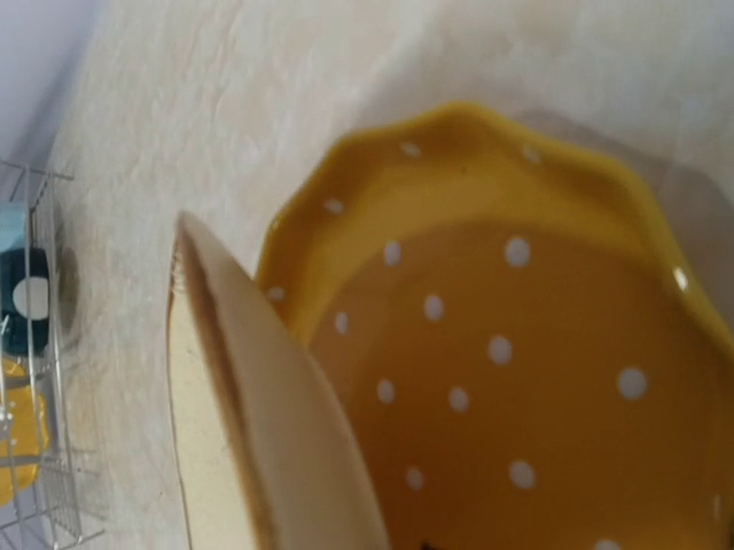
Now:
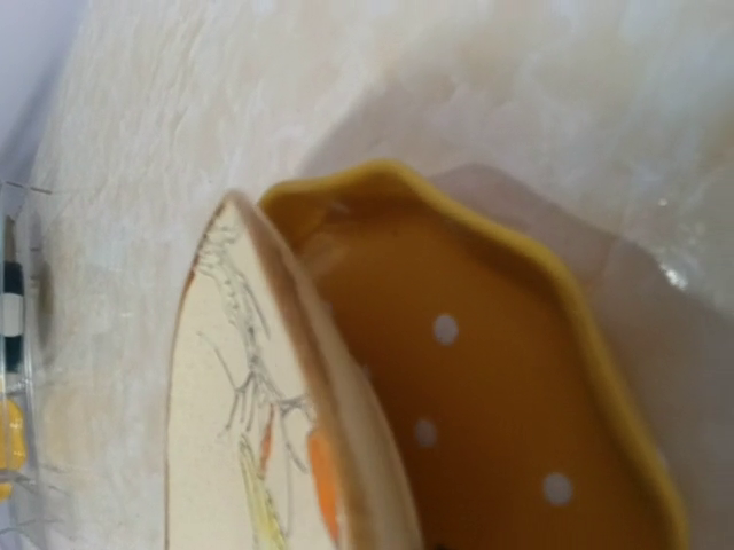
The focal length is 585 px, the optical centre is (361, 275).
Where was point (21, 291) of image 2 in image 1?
[46, 275]
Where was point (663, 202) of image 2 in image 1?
[710, 129]
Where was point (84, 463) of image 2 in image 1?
[116, 441]
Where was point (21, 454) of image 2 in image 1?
[46, 439]
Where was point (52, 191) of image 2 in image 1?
[74, 177]
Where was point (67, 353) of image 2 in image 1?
[95, 334]
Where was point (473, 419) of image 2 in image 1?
[547, 331]
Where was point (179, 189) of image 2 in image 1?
[223, 159]
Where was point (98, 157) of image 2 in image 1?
[127, 138]
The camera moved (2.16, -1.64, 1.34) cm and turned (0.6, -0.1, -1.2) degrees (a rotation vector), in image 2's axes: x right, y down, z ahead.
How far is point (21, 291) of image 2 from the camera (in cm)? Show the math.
Same point in image 1: (46, 275)
Lens distortion: too large to triangulate
Depth by eye ≈ 52.3 cm
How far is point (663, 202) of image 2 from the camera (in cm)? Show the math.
Same point in image 1: (710, 129)
Lens distortion: too large to triangulate
Depth by eye ≈ 10.9 cm
